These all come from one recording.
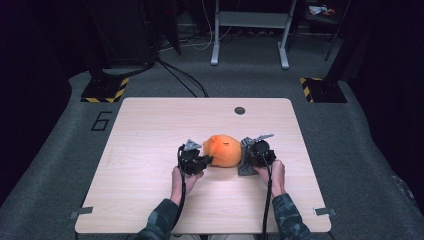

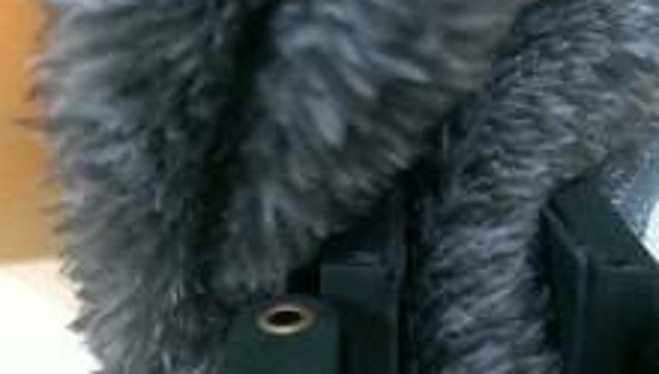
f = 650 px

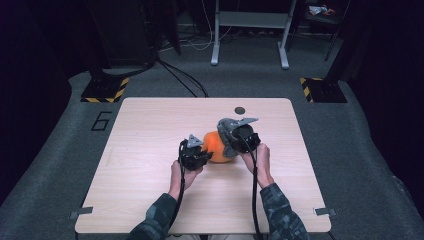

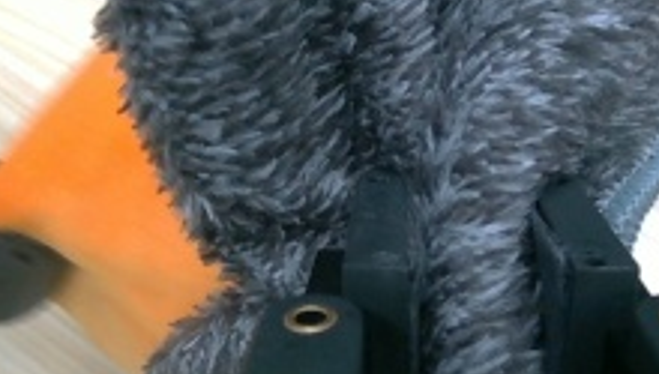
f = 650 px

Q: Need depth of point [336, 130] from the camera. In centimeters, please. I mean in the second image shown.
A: about 7.8 cm
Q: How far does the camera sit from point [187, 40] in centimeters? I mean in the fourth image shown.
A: about 7.9 cm
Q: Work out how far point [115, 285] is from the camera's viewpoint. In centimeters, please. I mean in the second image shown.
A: about 9.0 cm
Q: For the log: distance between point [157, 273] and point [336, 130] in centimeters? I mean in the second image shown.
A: about 3.2 cm
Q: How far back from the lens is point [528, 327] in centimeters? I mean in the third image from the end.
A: about 8.3 cm
